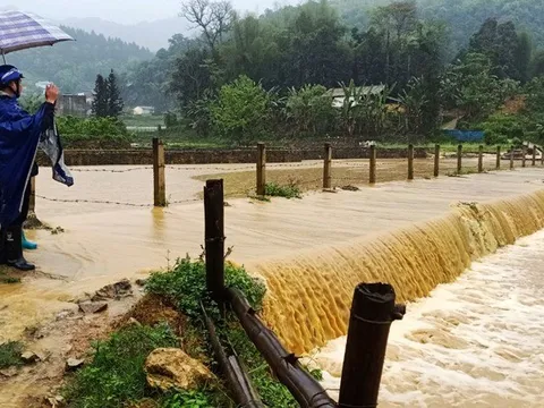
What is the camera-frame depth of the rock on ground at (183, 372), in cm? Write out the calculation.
Edge pixels: (145, 379), (212, 373)
Physical size parallel to the image plane ≈ 35.6 cm
Size in pixels = √((212 − 145)² + (379 − 373)²) = 67 px
Focal length ≈ 620 px
Distance = focal length × physical size ÷ size in pixels = 620 × 35.6 ÷ 67 = 329.4 cm
